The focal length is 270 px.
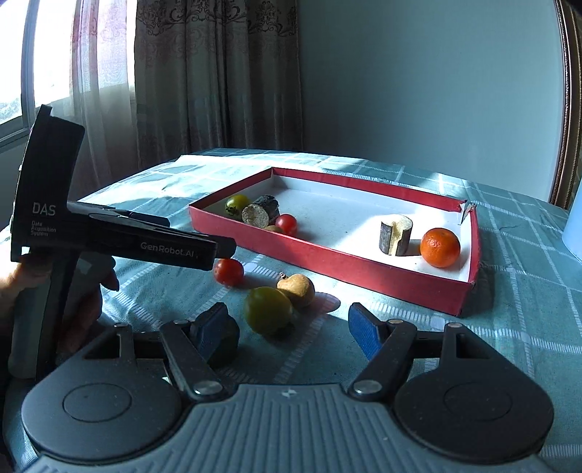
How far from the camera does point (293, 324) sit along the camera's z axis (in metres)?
0.201

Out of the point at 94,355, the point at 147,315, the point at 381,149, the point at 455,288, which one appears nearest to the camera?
the point at 94,355

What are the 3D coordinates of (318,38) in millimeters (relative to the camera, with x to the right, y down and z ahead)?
(154, -998, 1055)

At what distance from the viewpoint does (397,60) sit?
877mm

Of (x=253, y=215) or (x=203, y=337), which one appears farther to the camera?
(x=253, y=215)

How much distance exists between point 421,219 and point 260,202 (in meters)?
0.212

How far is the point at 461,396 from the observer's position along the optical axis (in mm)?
46

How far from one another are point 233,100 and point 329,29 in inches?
23.63

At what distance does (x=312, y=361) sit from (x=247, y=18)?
4.146ft

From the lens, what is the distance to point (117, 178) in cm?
84.0

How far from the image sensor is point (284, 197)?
41.4cm

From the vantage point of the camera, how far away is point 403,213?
0.350m

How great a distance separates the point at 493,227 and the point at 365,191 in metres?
0.207

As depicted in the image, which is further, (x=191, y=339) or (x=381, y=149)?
(x=381, y=149)

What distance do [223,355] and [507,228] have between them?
1.369 feet

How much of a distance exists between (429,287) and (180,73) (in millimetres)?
1054

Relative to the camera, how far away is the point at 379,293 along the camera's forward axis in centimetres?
22.4

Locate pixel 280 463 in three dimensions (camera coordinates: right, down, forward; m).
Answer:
(-0.001, 0.038, 0.035)

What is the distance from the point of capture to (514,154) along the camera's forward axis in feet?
2.298

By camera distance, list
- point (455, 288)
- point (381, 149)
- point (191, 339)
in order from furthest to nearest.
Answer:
point (381, 149) → point (455, 288) → point (191, 339)

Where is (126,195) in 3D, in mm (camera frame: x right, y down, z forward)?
(-321, -93, 469)

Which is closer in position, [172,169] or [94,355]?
[94,355]

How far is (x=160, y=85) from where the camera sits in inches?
33.12
